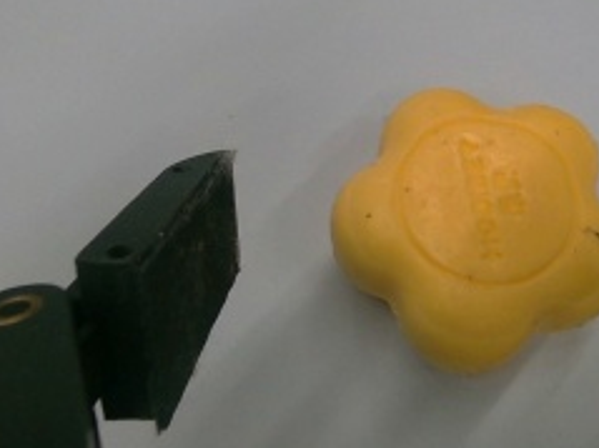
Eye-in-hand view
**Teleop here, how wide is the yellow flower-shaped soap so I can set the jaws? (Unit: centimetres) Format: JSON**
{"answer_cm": 6.2}

